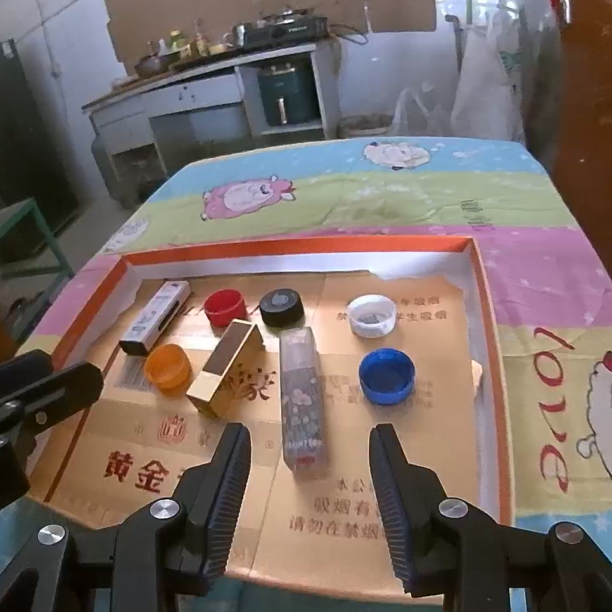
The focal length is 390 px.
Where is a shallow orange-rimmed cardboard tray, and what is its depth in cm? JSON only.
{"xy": [304, 535], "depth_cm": 16.9}
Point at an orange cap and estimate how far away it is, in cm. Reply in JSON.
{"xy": [166, 366], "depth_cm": 24.2}
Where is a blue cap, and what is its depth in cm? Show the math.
Pixel: (384, 372)
Edges: (359, 376), (414, 376)
Size in pixels = 414 - 359 = 55 px
True size: about 3.1 cm
Depth = focal length * true size / size in pixels = 390 * 3.1 / 55 = 22.0 cm
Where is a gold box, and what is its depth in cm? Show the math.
Pixel: (212, 391)
Edges: (200, 410), (254, 324)
Size in pixels = sqrt((254 - 200)^2 + (410 - 324)^2) = 102 px
True size: about 6.1 cm
Depth = focal length * true size / size in pixels = 390 * 6.1 / 102 = 23.3 cm
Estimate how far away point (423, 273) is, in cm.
27.7
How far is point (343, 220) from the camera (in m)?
0.36
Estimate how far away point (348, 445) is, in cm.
19.7
